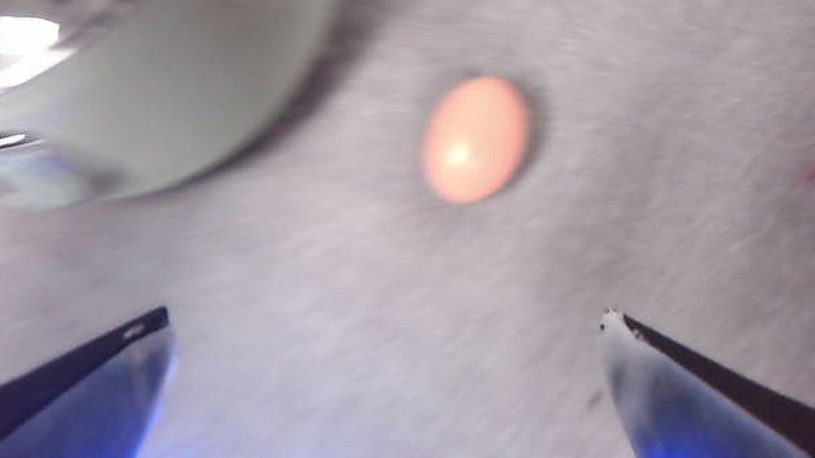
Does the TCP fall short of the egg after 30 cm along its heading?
Nope
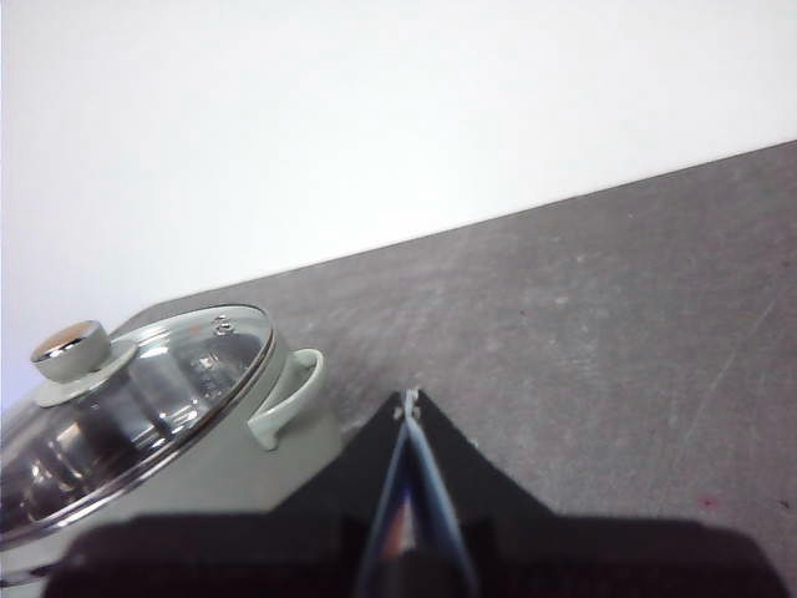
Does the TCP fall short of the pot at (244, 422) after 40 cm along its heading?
Nope
